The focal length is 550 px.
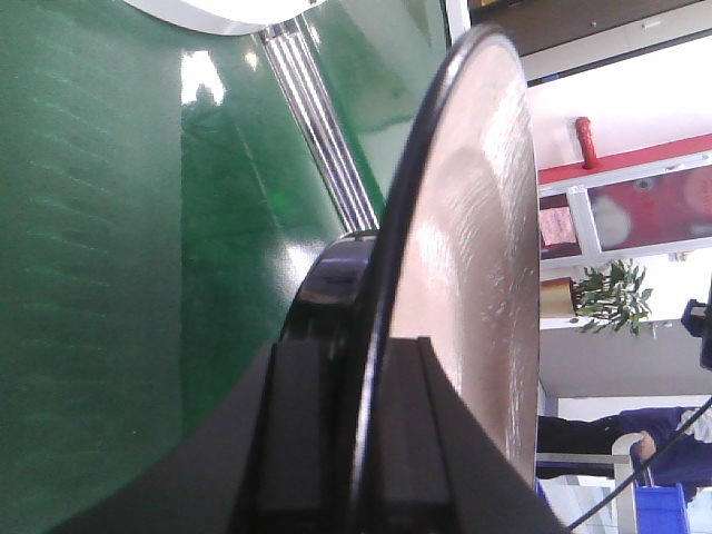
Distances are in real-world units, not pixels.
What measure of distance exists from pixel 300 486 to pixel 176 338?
0.974 feet

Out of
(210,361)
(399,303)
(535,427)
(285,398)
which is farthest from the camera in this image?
(210,361)

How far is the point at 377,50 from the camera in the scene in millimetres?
825

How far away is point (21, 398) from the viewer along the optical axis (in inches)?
10.48

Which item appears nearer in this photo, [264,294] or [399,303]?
[399,303]

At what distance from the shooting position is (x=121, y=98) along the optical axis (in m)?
0.36

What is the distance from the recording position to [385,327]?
0.306 ft

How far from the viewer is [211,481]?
7.1cm

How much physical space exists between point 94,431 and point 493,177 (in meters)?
0.24

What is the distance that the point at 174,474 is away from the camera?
0.07m

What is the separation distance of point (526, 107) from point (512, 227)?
0.05 meters

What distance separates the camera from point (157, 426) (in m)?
0.33

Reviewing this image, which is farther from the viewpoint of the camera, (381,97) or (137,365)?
(381,97)

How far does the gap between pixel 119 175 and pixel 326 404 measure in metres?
0.30

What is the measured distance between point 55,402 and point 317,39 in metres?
0.51

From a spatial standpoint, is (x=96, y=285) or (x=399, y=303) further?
(x=96, y=285)

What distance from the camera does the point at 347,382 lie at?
3.52 inches

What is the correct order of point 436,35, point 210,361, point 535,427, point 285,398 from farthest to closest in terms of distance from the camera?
point 436,35 > point 210,361 > point 535,427 > point 285,398

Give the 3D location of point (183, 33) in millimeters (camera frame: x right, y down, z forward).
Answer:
(-124, -166, 434)

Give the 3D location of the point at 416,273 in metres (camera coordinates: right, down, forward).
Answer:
(0.027, 0.010, 0.196)

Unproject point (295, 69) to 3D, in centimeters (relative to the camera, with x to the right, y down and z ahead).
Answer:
(-4.8, -18.6, 58.3)

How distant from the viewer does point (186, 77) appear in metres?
0.42

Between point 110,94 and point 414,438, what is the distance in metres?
0.34
